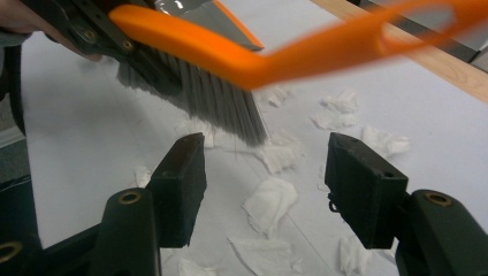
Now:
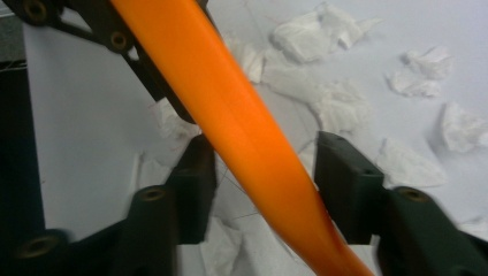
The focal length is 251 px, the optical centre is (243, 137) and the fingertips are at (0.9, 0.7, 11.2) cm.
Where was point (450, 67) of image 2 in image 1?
[358, 101]
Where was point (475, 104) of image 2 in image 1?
[385, 123]
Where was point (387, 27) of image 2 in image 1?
[305, 83]
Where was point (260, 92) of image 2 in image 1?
[216, 154]
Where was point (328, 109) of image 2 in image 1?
[270, 154]
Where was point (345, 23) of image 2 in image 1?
[270, 89]
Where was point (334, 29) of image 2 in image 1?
[262, 95]
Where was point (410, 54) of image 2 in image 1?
[325, 99]
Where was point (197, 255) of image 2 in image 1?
out of view
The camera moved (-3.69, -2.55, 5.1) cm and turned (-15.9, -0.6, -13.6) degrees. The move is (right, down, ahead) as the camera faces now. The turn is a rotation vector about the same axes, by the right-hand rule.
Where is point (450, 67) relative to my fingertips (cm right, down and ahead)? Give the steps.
Same point in image 1: (358, 101)
Lens distortion: small
With the camera's turn undone = (358, 101) rotated by (15.9, 0.6, 13.6) degrees = (383, 57)
Shift in x = 383 − 450 = -67 px
Pixels from centre = 383 − 243 = 140 px
Depth = (focal length × move right − pixels from centre × move ahead) ÷ shift = (251 × (-3.69) − 140 × 5.1) ÷ (-67) = (-926.19 − 714) ÷ (-67) = -1640.19 ÷ (-67) = 24.5 cm
Right of the camera ≈ 20.4 cm
Down from the camera ≈ -7.0 cm
Offset = (right, down, depth) − fingertips = (20.4, -7.0, 24.5) − (0.9, 0.7, 11.2) = (19.5, -7.7, 13.3) cm
Would the fingertips close on that exact spot? no
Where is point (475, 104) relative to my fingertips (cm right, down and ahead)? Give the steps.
Same point in image 1: (385, 123)
Lens distortion: small
With the camera's turn undone = (385, 123) rotated by (15.9, 0.6, 13.6) degrees = (401, 87)
Shift in x = 401 − 475 = -74 px
Pixels from centre = 401 − 243 = 158 px
Depth = (focal length × move right − pixels from centre × move ahead) ÷ shift = (251 × (-3.69) − 158 × 5.1) ÷ (-74) = (-926.19 − 805.8) ÷ (-74) = -1731.99 ÷ (-74) = 23.4 cm
Right of the camera ≈ 21.9 cm
Down from the camera ≈ -3.2 cm
Offset = (right, down, depth) − fingertips = (21.9, -3.2, 23.4) − (0.9, 0.7, 11.2) = (21.0, -3.9, 12.2) cm
Would the fingertips close on that exact spot? no
